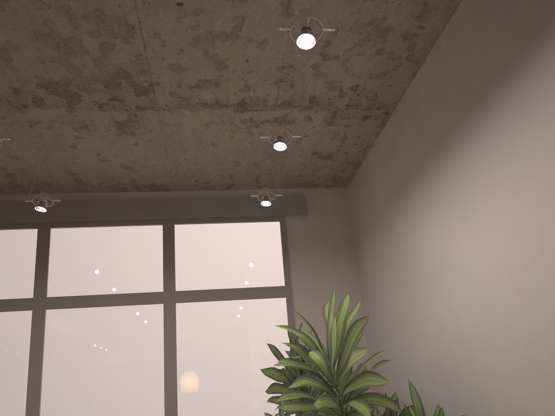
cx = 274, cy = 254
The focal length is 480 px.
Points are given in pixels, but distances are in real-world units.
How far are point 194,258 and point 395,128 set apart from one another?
6.33ft

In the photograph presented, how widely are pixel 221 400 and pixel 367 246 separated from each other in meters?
1.70

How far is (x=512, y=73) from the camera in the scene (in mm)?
1977

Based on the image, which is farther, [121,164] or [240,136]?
[121,164]

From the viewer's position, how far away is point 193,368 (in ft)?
12.5

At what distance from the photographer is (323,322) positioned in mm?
4043

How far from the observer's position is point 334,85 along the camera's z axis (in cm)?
292

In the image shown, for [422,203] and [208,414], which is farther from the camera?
[208,414]

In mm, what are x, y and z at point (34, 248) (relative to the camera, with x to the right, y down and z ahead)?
(-1971, -50, 3945)

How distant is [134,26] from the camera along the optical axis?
7.70 feet

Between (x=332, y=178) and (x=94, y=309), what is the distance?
7.50 feet

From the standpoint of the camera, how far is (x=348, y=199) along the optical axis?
4.40 m

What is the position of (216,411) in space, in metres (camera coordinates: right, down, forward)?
(-0.45, 1.23, 3.74)

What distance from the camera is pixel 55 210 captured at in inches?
158

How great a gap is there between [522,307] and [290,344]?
1.04 m

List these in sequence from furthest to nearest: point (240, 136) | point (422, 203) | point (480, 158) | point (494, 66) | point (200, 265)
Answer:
point (200, 265)
point (240, 136)
point (422, 203)
point (480, 158)
point (494, 66)

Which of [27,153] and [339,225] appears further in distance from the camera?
[339,225]

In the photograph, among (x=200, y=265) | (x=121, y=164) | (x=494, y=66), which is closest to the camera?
(x=494, y=66)

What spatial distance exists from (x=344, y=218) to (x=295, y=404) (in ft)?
7.85

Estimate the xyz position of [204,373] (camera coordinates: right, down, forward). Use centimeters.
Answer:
(-55, 95, 381)

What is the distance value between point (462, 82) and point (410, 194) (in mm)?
820

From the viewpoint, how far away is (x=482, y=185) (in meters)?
2.23

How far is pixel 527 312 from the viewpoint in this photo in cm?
194
